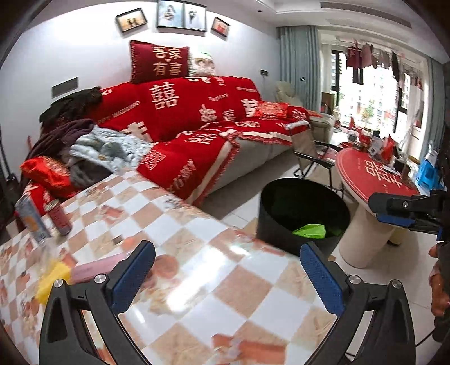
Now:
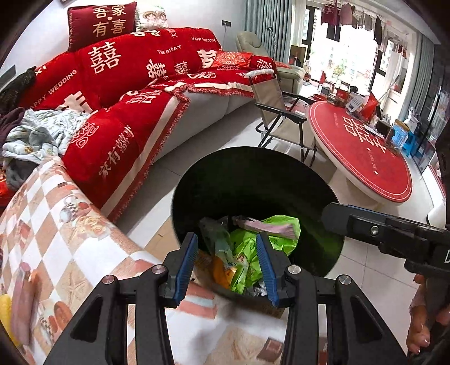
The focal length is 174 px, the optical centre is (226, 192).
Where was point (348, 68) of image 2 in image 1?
[376, 109]
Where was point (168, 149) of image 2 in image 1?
[219, 185]
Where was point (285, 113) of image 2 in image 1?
[317, 160]
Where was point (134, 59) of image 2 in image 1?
[189, 102]
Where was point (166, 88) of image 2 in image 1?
[220, 133]
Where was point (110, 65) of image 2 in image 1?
[169, 104]
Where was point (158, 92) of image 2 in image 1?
[213, 136]
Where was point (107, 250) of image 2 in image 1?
[213, 224]
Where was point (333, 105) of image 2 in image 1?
[357, 150]
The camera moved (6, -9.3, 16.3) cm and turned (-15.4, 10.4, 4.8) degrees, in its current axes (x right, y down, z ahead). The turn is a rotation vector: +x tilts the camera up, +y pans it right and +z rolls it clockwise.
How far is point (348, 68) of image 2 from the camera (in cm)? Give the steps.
In image 1: (376, 109)
Lens distortion: too large to triangulate
Depth by eye ≈ 258.1 cm
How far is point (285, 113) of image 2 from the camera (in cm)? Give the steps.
In image 1: (317, 160)
Lens distortion: too large to triangulate
Depth by eye ≈ 74.2 cm
